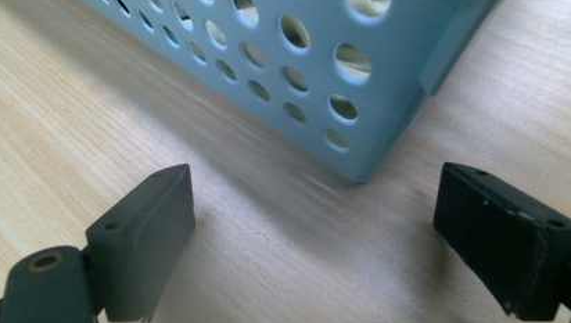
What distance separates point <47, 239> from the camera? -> 10.1 cm
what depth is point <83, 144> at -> 11.8 cm
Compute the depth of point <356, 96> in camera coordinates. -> 6.9 cm
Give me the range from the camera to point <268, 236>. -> 10.0 cm
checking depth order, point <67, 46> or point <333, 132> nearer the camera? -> point <333, 132>
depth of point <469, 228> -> 7.5 cm
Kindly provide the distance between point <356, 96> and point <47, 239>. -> 10.9 cm
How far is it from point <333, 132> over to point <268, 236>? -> 4.0 cm
